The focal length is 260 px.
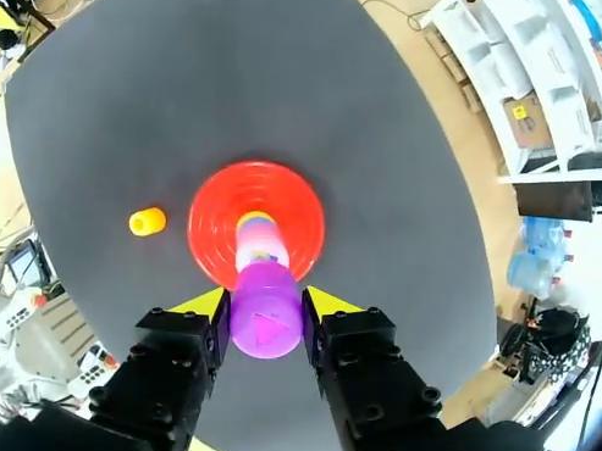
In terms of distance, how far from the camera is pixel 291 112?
0.316 meters

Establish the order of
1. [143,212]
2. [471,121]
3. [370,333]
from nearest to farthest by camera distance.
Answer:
[370,333], [143,212], [471,121]

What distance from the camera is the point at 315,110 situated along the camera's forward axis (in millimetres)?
321

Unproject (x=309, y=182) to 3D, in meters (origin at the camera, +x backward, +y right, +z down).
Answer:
(-0.331, 0.011, -0.056)

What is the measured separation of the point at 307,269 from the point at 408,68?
0.352m

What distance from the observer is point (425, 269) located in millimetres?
386

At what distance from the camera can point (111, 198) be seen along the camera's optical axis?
0.924ft

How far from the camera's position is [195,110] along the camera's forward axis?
291mm

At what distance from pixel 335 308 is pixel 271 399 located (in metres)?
0.380

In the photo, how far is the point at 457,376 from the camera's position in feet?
1.510

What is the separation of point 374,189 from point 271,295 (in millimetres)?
283

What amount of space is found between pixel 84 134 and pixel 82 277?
0.217 m

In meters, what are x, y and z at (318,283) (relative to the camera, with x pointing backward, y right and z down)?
(-0.351, 0.024, 0.080)

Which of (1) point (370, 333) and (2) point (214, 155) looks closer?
(1) point (370, 333)

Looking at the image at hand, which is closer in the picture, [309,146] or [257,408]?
[309,146]

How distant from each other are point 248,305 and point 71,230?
0.360 m

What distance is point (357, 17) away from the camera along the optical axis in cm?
31.3

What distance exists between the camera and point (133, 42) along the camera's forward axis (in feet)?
0.827

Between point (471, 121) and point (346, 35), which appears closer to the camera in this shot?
point (346, 35)

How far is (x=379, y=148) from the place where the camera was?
13.56 inches

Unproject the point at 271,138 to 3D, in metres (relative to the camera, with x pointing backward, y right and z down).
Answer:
(-0.315, -0.036, -0.111)

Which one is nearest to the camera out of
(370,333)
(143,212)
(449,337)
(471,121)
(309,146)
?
(370,333)

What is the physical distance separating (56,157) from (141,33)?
9.31 inches
